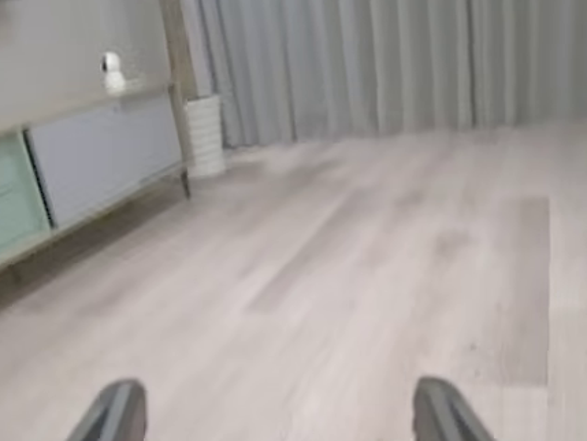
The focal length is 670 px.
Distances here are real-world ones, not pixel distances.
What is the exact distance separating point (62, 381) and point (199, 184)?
6.254 ft

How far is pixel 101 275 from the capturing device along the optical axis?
7.050 feet

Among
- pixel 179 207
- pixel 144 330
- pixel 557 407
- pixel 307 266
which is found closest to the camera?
pixel 557 407

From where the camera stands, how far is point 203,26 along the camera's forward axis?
3.98 meters

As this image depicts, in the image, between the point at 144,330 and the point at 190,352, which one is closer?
the point at 190,352

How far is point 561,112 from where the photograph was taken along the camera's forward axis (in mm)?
3511

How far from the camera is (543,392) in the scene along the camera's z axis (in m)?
1.14

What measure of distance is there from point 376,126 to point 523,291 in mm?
2374

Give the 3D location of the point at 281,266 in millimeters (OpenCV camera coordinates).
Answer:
(-36, 136, 1974)

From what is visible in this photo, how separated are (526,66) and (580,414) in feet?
9.04

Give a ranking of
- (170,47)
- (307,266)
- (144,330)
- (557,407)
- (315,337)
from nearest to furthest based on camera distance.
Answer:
1. (557,407)
2. (315,337)
3. (144,330)
4. (307,266)
5. (170,47)

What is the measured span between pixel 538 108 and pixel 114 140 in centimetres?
216.6

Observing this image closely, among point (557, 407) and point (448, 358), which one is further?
point (448, 358)

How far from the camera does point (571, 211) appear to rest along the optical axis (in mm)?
2054

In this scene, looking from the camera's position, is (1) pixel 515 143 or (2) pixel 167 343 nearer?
(2) pixel 167 343

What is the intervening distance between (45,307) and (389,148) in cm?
195.7

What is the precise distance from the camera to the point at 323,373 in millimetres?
1314

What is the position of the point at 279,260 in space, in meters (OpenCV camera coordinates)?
(-0.041, 0.123, 2.027)

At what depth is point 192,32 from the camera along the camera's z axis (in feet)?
13.15

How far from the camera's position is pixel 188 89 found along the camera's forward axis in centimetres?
335.3

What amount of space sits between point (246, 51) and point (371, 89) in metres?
0.73

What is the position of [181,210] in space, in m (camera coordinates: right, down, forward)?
(-0.470, -0.038, 2.850)

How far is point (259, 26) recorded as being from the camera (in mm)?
3887
